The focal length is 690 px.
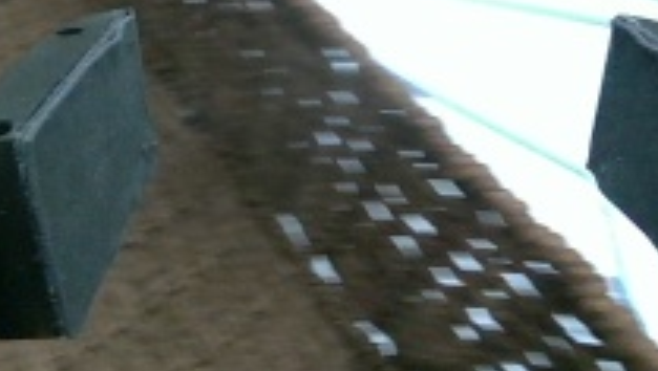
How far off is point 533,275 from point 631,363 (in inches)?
1.04

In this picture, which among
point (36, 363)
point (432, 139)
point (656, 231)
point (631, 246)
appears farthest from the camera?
point (631, 246)

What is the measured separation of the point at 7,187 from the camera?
0.08 m

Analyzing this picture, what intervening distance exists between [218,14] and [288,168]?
5.6cm

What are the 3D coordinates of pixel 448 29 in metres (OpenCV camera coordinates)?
(0.061, -0.080, 0.344)

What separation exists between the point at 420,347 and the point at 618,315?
0.279 ft

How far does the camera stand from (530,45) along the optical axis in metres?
0.35

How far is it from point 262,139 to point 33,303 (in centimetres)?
15.6

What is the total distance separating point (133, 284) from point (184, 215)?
0.03 m

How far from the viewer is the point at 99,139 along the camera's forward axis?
0.307 ft

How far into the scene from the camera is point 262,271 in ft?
0.85

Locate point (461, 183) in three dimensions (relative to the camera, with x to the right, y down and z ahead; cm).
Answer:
(3.1, -0.1, 16.0)

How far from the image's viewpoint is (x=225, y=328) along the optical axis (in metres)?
0.25

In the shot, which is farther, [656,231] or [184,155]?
[184,155]

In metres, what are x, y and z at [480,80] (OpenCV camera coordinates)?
(0.074, -0.052, 0.332)

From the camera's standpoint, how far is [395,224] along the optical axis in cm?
19.5

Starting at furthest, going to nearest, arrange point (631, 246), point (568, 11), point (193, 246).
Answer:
point (568, 11) > point (631, 246) > point (193, 246)

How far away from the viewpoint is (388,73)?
0.547 feet

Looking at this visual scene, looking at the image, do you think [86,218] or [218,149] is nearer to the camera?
[86,218]

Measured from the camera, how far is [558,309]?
156 millimetres

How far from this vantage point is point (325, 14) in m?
0.17

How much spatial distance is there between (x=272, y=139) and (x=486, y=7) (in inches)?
7.18

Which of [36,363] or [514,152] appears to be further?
[514,152]
